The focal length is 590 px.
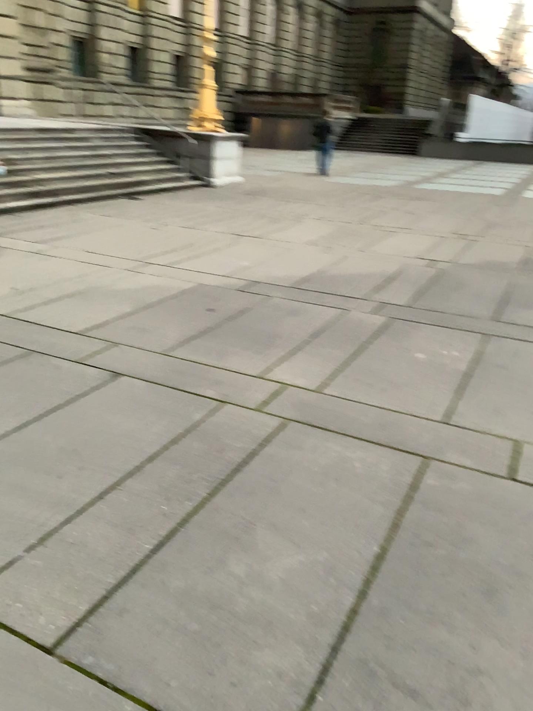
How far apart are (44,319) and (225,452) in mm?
2291

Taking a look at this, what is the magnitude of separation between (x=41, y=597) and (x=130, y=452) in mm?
914

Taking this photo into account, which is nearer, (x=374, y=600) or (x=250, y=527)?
(x=374, y=600)

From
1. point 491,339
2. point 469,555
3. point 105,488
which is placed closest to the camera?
point 469,555

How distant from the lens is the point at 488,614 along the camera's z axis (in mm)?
1941

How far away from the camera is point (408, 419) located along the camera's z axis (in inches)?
126

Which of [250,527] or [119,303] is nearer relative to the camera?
[250,527]

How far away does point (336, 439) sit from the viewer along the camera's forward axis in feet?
9.75

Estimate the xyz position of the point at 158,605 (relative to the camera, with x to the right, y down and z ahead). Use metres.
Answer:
(-0.35, 0.83, 1.90)

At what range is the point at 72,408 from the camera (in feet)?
10.3

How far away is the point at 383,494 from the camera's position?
254 cm

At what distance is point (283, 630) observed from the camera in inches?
72.3

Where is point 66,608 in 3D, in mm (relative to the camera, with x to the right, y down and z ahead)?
(-633, 829, 1873)

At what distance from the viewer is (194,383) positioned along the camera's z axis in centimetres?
350

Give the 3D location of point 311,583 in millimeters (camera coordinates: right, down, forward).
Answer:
(157, 813, 2033)

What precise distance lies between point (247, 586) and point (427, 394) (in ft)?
6.20

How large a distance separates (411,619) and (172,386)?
6.47 ft

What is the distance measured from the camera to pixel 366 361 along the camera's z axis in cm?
394

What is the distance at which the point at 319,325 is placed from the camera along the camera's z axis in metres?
4.56

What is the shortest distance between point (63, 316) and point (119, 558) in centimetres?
278

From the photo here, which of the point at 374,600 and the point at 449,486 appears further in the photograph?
the point at 449,486

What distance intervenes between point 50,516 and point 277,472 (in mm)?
973

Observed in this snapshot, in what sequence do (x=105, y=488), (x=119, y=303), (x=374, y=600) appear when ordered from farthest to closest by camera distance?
(x=119, y=303) → (x=105, y=488) → (x=374, y=600)
